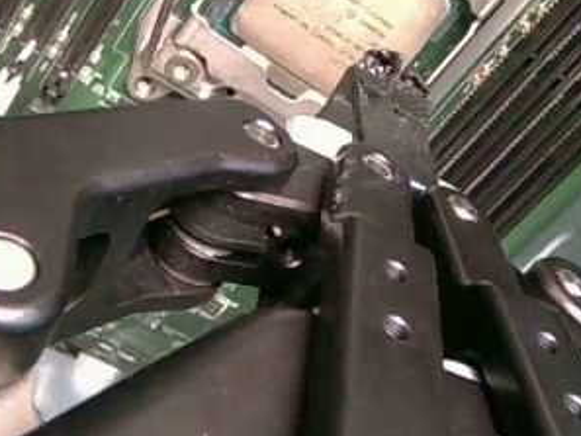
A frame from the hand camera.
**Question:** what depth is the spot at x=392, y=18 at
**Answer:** roughly 183 millimetres

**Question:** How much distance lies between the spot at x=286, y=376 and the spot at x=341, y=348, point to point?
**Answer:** roughly 7 millimetres

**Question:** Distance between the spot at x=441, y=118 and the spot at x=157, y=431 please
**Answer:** roughly 155 millimetres

